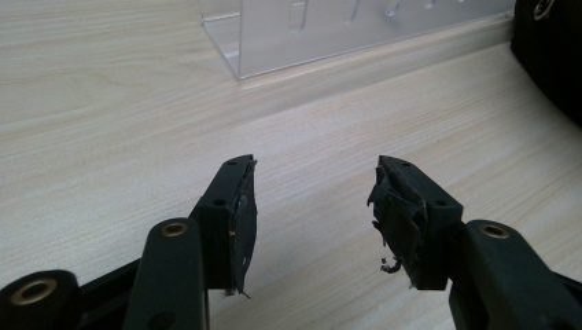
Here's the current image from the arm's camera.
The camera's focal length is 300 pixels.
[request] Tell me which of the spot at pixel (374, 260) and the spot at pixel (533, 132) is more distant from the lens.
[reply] spot at pixel (533, 132)
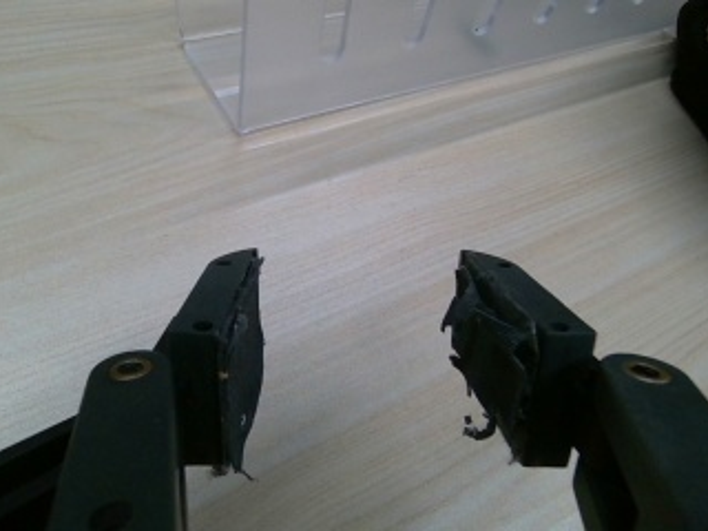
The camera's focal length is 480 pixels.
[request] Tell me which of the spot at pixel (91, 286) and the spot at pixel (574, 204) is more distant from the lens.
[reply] spot at pixel (574, 204)
